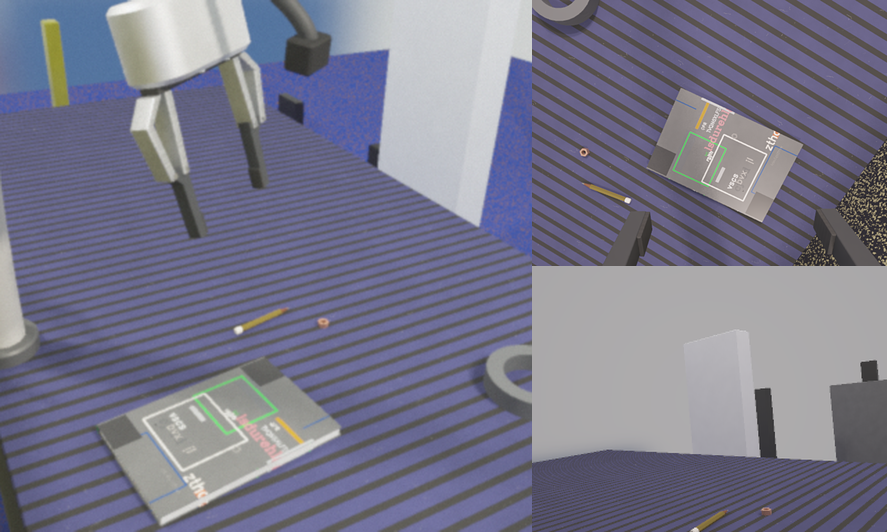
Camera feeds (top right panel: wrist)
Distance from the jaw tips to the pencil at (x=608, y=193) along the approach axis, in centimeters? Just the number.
25.6
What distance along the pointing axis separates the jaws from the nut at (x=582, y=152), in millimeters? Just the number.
281
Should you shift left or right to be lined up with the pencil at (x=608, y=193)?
left
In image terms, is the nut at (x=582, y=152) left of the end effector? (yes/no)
Yes
